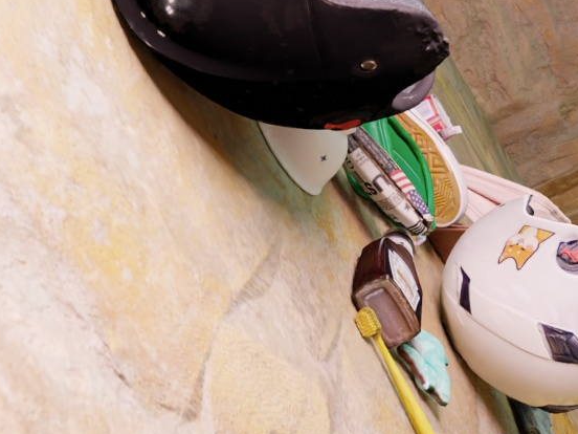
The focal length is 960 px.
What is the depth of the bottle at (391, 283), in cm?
93.7
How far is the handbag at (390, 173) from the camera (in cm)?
110.2
